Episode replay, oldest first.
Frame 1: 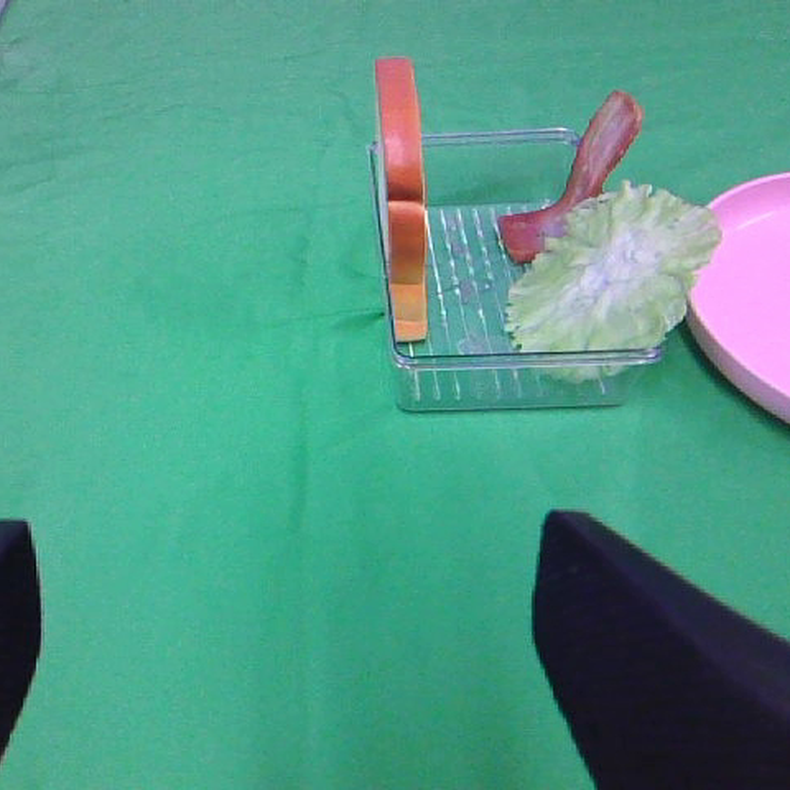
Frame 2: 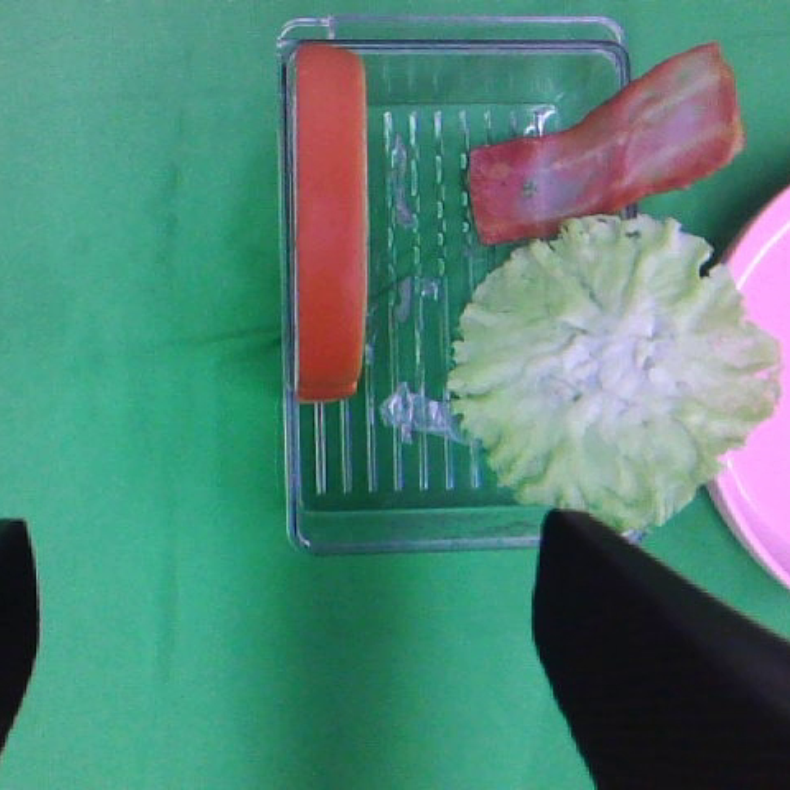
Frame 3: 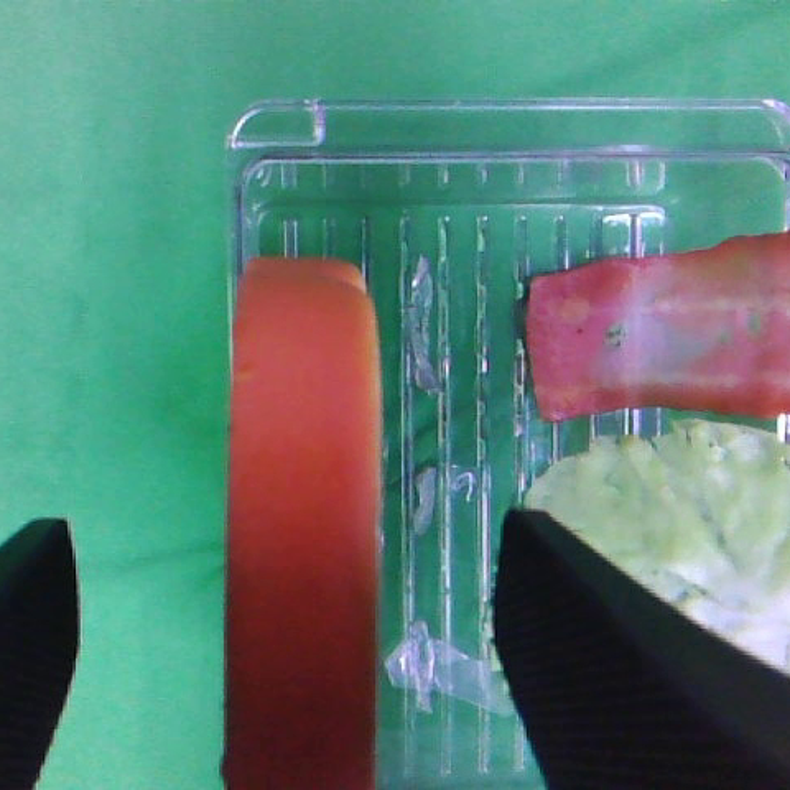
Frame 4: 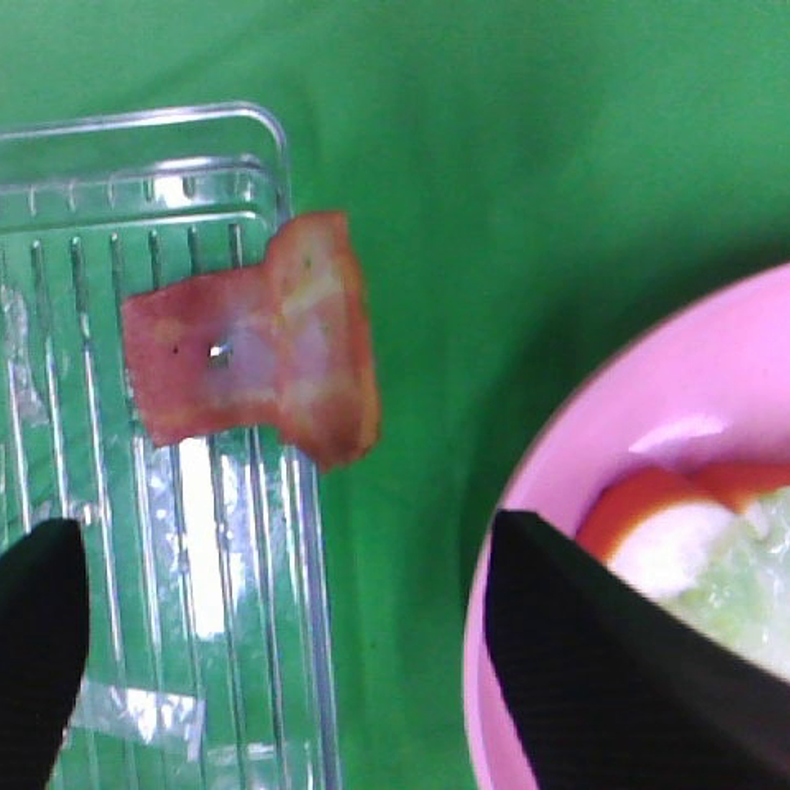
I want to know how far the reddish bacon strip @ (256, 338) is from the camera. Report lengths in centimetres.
22.2 centimeters
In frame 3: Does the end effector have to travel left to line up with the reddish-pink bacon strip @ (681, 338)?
no
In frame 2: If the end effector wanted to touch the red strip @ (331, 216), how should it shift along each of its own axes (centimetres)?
1.5 centimeters to the right, 2.9 centimeters up, 12.3 centimeters forward
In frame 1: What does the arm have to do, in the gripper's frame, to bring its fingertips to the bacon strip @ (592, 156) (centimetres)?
18.7 centimeters to the right, 1.3 centimeters up, 38.7 centimeters forward
